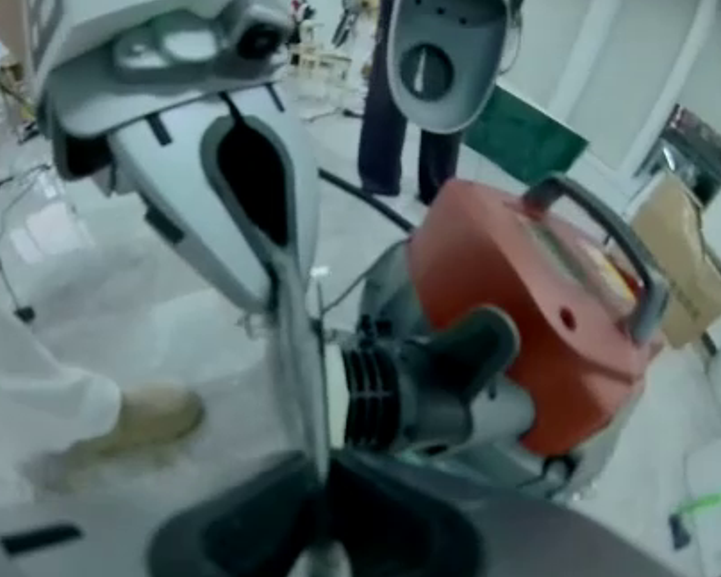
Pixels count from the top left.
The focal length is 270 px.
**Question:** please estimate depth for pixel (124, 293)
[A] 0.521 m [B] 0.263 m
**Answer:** A

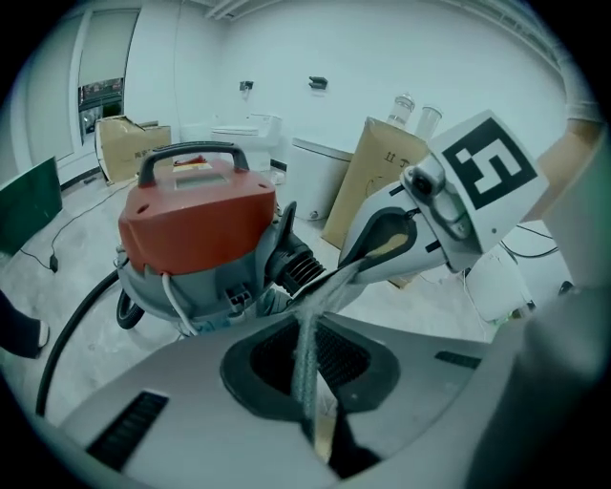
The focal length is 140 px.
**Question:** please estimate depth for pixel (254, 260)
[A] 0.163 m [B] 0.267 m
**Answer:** A

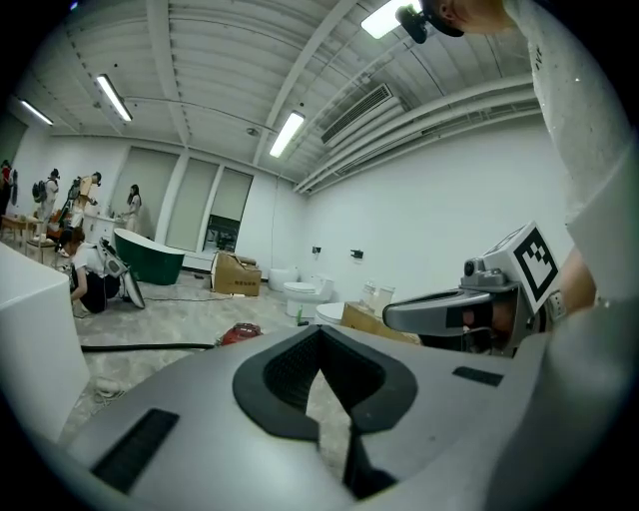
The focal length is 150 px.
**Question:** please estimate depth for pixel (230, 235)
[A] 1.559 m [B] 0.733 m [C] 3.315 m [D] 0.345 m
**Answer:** C

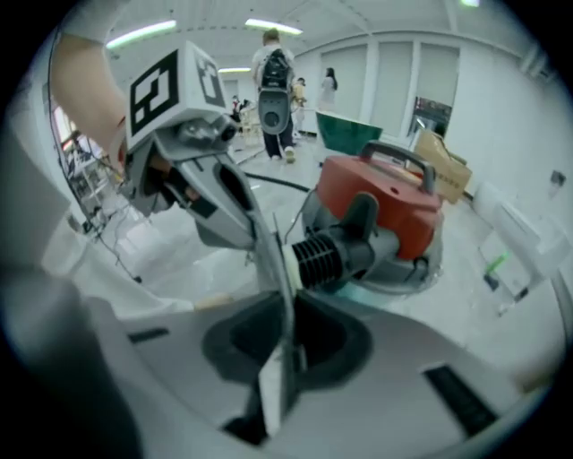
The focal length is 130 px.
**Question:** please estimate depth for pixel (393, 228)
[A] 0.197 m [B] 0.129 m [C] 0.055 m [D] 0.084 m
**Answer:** B

